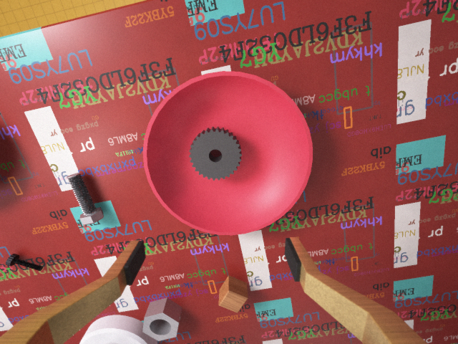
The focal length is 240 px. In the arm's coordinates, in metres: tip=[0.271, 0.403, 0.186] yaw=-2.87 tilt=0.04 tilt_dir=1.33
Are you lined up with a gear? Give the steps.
Gear: pixel (212, 162)
Going straight down, the gripper lands at: (221, 179)
Gap right in the image: about -0.006 m
Gap up in the image: about 0.022 m
Image right, in the arm's axes = (cos(yaw), sin(yaw)) = (cos(-2.87), sin(-2.87)) = (-0.963, -0.268)
Image up, in the arm's axes = (-sin(yaw), cos(yaw)) = (0.268, -0.963)
Move = gap right * image right + gap up * image up = -0.006 * (-0.963, -0.268) + 0.022 * (0.268, -0.963) = (0.012, -0.020) m
Goal = tip + move = (0.271, 0.403) + (0.012, -0.020) = (0.283, 0.383) m
Length of the move = sqrt(0.012^2 + (-0.020)^2) = 0.023 m
Lined up (within 0.02 m)? 0.023 >= 0.02, so no
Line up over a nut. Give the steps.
Nut: pixel (164, 312)
Going straight down, the gripper lands at: (221, 179)
Gap right in the image: about -0.066 m
Gap up in the image: about -0.151 m
Image right, in the arm's axes = (cos(yaw), sin(yaw)) = (cos(-2.87), sin(-2.87)) = (-0.963, -0.268)
Image up, in the arm's axes = (-sin(yaw), cos(yaw)) = (0.268, -0.963)
Move = gap right * image right + gap up * image up = -0.066 * (-0.963, -0.268) + (-0.151) * (0.268, -0.963) = (0.023, 0.163) m
Goal = tip + move = (0.271, 0.403) + (0.023, 0.163) = (0.294, 0.566) m
Length of the move = sqrt(0.023^2 + 0.163^2) = 0.165 m
Lined up before the move (within 0.02 m)? 0.165 >= 0.02, so no
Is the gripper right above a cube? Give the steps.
Cube: pixel (232, 294)
Going straight down, the gripper lands at: (221, 179)
Gap right in the image: about 0.010 m
Gap up in the image: about -0.121 m
Image right, in the arm's axes = (cos(yaw), sin(yaw)) = (cos(-2.87), sin(-2.87)) = (-0.963, -0.268)
Image up, in the arm's axes = (-sin(yaw), cos(yaw)) = (0.268, -0.963)
Move = gap right * image right + gap up * image up = 0.010 * (-0.963, -0.268) + (-0.121) * (0.268, -0.963) = (-0.042, 0.114) m
Goal = tip + move = (0.271, 0.403) + (-0.042, 0.114) = (0.229, 0.517) m
Length of the move = sqrt((-0.042)^2 + 0.114^2) = 0.121 m
Lined up (within 0.02 m)? 0.121 >= 0.02, so no
